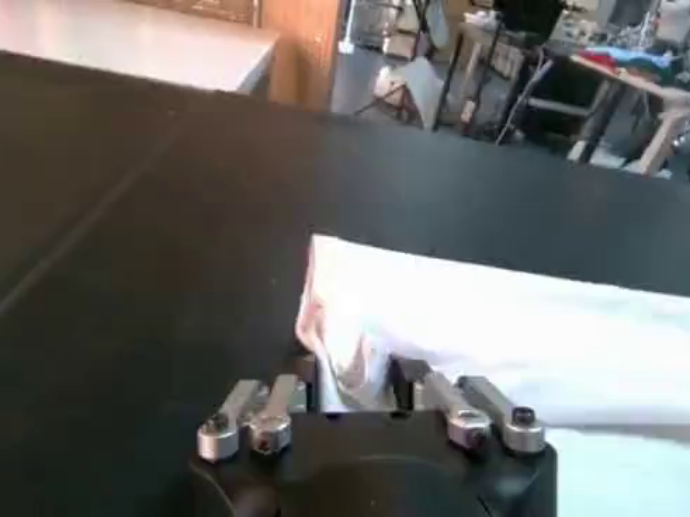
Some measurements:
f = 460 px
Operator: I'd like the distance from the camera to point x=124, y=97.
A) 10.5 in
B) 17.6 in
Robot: B)
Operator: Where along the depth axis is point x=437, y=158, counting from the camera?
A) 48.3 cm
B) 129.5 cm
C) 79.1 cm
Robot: A)
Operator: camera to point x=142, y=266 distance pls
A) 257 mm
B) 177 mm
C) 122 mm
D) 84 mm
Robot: A)
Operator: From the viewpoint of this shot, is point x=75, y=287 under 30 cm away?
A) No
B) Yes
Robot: B)
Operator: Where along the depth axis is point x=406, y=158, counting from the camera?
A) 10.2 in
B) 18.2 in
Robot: B)
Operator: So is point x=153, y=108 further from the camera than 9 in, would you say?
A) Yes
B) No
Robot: A)
